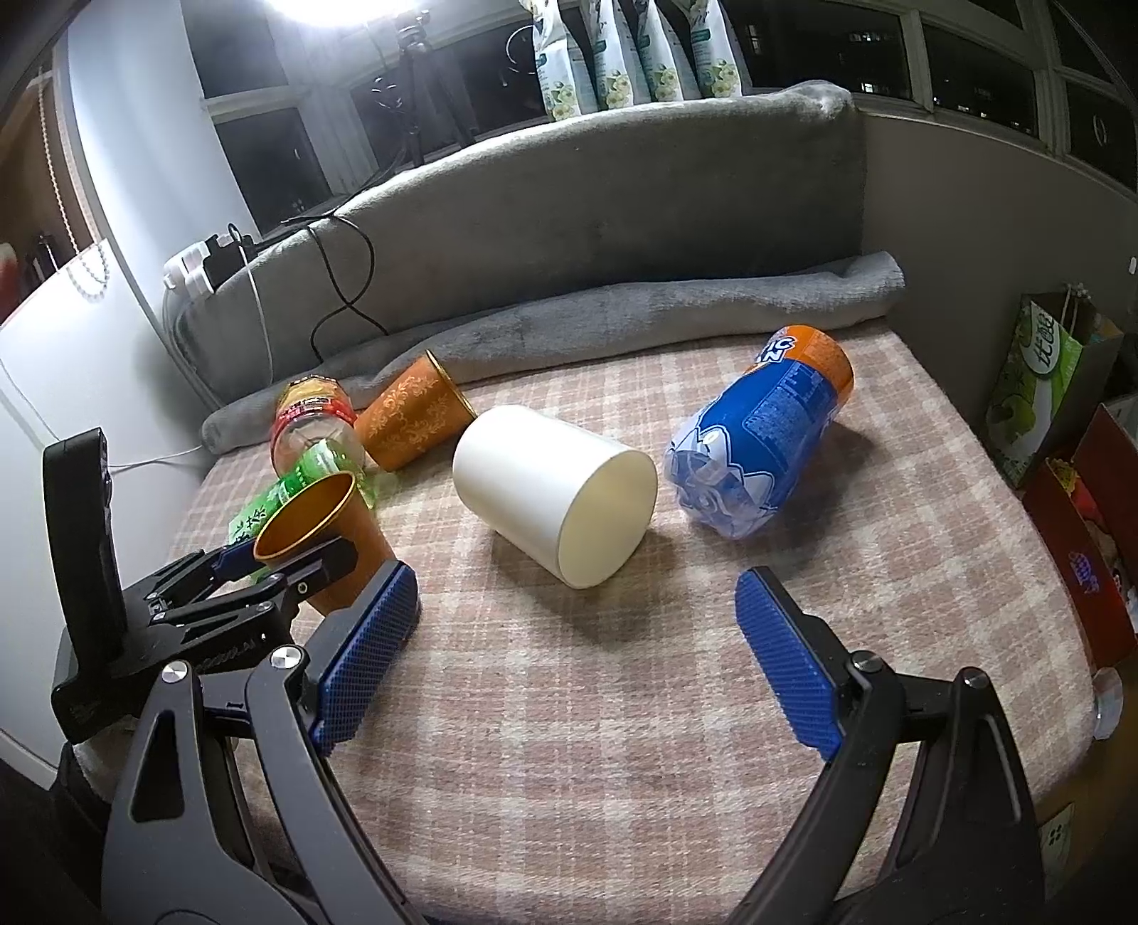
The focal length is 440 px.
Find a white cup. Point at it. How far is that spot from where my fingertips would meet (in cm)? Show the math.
Where the fingertips would meet: pixel (573, 572), depth ≈ 12.9 cm
White cup: pixel (570, 496), depth ≈ 18.0 cm
Ahead = object depth - fingertip depth = 18.0 - 12.9 = 5.1 cm
Right of the fingertips ≈ -0.1 cm
Down from the fingertips ≈ -1.8 cm
Straight-line distance = sqrt(ahead^2 + right^2 + down^2) = sqrt(5.1^2 + (-0.1)^2 + (-1.8)^2) = 5.4 cm
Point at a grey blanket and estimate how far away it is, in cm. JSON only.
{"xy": [630, 316], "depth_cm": 34.4}
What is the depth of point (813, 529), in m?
0.207
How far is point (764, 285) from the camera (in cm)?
30.9
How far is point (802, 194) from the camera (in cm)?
29.1
